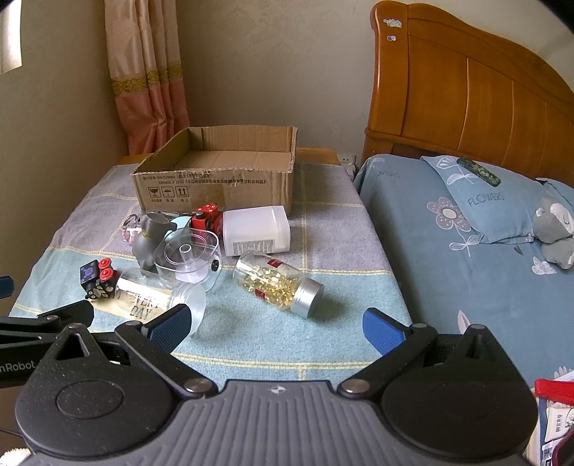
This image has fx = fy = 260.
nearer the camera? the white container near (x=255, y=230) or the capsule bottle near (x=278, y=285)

the capsule bottle

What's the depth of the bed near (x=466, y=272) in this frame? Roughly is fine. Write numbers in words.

forty-seven centimetres

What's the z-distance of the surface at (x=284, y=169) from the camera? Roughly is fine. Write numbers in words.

fifty-one centimetres

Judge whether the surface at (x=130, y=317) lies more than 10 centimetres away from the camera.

yes

